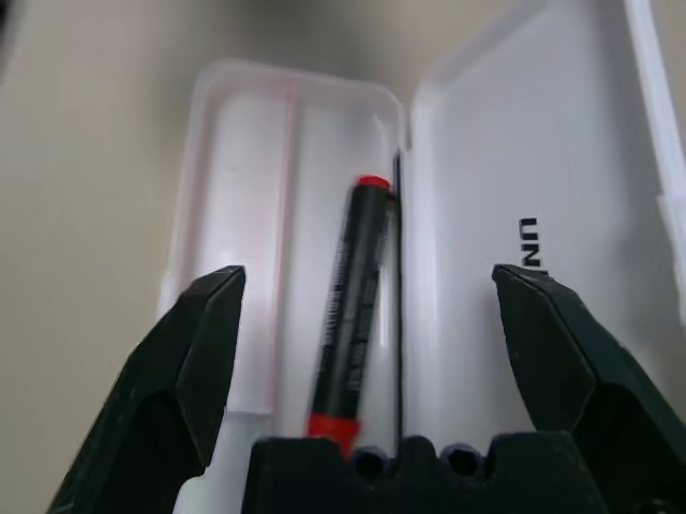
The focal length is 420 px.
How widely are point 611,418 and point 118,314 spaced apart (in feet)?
0.487

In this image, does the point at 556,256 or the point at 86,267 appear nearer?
the point at 556,256

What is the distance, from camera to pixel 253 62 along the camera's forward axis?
0.618ft

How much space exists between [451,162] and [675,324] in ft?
0.303

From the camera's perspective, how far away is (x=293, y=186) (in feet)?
0.563

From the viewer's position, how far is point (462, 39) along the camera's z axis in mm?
209

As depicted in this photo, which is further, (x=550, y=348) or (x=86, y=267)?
(x=86, y=267)

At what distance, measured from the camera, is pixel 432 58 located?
0.666 feet

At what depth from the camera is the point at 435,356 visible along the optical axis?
14.4cm

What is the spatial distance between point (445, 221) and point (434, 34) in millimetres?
111

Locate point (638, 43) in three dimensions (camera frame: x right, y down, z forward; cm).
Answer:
(7.2, -5.1, 10.0)

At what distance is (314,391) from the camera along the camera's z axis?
0.465 ft

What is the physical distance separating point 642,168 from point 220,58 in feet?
0.549

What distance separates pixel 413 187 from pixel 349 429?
9.3cm

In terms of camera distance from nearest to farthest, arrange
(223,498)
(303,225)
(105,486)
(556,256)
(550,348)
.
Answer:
1. (105,486)
2. (550,348)
3. (556,256)
4. (223,498)
5. (303,225)

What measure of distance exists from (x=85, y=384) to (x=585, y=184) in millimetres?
166

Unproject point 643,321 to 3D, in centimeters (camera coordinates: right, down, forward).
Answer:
(6.5, 1.4, 8.9)

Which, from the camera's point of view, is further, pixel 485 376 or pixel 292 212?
pixel 292 212

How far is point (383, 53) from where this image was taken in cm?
20.0

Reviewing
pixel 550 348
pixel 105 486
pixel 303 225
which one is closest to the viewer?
pixel 105 486

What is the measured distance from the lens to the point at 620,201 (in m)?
0.098

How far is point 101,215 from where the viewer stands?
16.0 centimetres

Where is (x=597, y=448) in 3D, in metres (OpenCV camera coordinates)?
(0.048, 0.035, 0.076)
